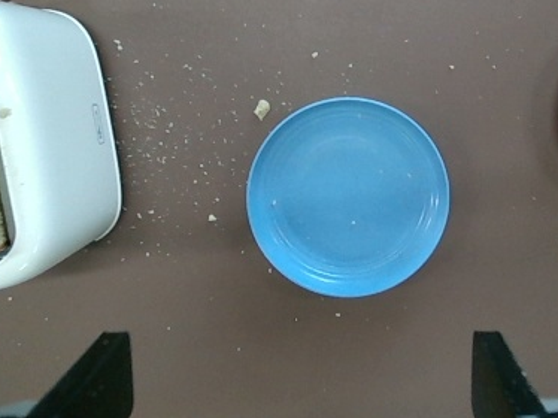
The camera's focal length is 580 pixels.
If the gripper shifted slightly left, as seen from its camera, would its distance to the white toaster become larger or smaller? Return JSON.
Answer:
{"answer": "smaller"}
If the gripper must move toward the white toaster, should it shift left or right in the camera image? Return JSON.
Answer:
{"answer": "left"}
